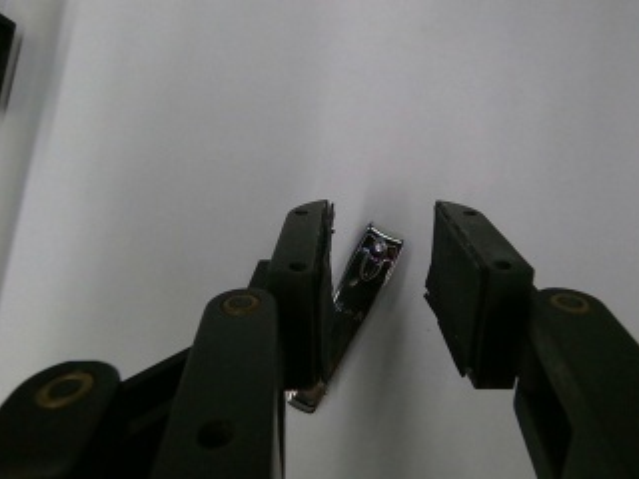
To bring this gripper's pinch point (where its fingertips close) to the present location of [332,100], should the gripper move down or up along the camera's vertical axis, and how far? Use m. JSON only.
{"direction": "up", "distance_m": 0.044}

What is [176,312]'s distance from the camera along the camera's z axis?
0.132 metres

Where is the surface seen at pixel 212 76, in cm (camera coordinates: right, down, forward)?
(-3.2, -5.0, 13.5)

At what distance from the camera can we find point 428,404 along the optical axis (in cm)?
12.6

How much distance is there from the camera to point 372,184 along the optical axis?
13.1cm

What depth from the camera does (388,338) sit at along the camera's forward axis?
12.8cm

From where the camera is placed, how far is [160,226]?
0.438 ft

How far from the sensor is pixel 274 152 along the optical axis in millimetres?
133

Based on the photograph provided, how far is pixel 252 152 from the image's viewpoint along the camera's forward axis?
0.133 m

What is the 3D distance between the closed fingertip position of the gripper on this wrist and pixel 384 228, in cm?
2.0

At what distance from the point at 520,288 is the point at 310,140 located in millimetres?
87

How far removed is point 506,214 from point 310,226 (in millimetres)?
71

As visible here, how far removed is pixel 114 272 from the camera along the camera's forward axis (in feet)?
0.438

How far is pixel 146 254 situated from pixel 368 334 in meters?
0.070

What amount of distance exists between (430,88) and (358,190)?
0.039 meters

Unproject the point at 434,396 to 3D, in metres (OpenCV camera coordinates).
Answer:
(0.034, 0.047, 0.126)

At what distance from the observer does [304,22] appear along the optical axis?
13.4 centimetres

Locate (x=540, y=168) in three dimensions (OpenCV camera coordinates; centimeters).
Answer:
(6.8, -2.2, 12.8)

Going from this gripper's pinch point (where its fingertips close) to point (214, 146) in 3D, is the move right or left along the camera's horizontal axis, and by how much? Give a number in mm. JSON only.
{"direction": "left", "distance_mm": 51}

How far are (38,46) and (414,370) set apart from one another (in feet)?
0.491

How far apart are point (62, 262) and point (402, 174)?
0.104 metres

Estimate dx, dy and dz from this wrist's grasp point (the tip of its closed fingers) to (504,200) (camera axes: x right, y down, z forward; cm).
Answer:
(3.7, -1.4, 1.8)
